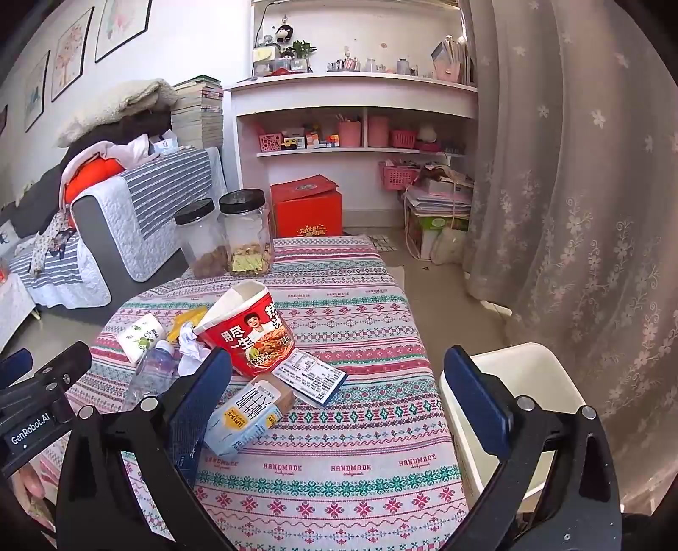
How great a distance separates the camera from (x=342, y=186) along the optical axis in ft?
4.30

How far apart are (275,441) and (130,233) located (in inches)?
26.41

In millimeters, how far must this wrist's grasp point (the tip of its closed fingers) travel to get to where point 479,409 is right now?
74

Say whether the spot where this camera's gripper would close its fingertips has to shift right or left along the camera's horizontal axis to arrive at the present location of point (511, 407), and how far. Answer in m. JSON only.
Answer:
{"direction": "right", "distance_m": 0.054}

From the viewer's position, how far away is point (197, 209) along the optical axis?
45.3 centimetres

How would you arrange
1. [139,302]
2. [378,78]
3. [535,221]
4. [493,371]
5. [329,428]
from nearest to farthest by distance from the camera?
[329,428], [493,371], [139,302], [535,221], [378,78]

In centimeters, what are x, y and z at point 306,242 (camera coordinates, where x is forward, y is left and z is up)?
(64.1, 8.3, 8.6)

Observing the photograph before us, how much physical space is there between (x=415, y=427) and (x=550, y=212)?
0.51 meters

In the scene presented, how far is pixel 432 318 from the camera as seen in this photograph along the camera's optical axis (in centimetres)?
79.4

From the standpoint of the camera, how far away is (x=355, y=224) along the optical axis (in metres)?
1.41

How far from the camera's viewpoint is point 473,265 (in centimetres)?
81.2

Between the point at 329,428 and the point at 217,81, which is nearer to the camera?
the point at 329,428

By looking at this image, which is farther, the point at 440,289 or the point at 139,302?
the point at 440,289

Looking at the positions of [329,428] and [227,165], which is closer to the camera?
[329,428]

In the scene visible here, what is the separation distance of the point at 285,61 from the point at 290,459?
4.239 ft

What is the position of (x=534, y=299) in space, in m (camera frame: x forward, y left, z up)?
(0.498, -0.469, -0.055)

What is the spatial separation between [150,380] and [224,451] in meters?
0.15

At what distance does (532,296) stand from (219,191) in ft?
4.09

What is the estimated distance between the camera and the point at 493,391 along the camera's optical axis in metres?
0.07

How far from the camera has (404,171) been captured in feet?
3.61

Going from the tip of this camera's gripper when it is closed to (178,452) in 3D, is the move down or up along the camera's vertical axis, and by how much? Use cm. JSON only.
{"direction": "down", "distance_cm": 1.7}

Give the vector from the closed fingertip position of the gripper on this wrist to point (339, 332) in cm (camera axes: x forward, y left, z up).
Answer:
(26.7, 0.1, -4.8)

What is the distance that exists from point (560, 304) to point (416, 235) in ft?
2.42

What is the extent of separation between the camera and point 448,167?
90.9 centimetres

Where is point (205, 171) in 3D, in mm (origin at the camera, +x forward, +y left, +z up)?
(931, 566, 442)

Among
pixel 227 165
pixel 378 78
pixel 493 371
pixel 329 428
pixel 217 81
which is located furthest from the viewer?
pixel 227 165

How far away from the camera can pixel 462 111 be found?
73.1 cm
